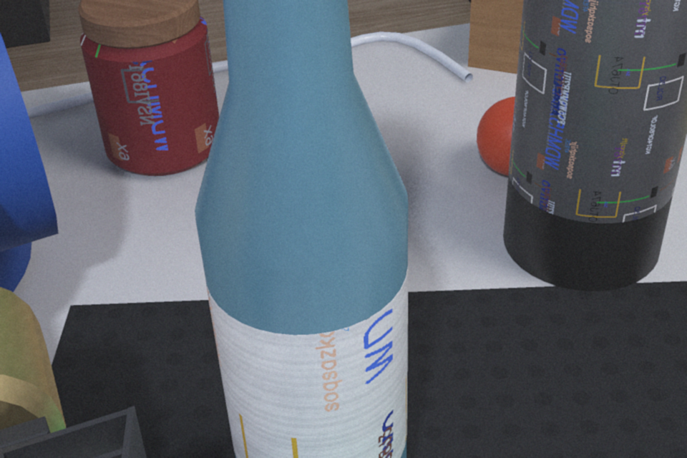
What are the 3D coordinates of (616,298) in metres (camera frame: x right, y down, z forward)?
(0.126, 0.032, 0.427)

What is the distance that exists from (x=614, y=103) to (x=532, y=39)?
0.043 m

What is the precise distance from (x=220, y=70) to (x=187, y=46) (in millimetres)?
132

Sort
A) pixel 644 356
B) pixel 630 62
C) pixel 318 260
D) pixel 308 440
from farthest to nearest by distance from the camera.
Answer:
pixel 644 356
pixel 630 62
pixel 308 440
pixel 318 260

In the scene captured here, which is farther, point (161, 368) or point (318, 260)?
point (161, 368)

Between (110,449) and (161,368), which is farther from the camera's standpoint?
(161,368)

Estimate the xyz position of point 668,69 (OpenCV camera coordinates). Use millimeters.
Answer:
(127, -63, 363)

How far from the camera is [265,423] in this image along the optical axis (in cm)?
27.9

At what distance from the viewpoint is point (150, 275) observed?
17.82 inches

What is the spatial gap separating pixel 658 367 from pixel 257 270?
0.223 metres

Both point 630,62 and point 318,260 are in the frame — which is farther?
point 630,62

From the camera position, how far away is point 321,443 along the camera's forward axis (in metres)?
0.280

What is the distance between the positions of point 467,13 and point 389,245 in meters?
1.943

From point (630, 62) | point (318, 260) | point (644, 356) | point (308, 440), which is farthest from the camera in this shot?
point (644, 356)

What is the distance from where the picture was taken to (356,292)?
248 millimetres

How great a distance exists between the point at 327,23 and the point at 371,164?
4.1 cm

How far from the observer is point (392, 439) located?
0.298 meters

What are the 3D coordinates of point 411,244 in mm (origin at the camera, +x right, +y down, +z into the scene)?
(34, 8, 464)

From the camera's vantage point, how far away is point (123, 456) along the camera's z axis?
0.227 m

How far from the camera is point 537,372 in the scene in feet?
1.288

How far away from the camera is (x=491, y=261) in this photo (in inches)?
17.78

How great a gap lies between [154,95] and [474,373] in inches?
8.71

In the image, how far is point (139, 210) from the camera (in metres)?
0.495
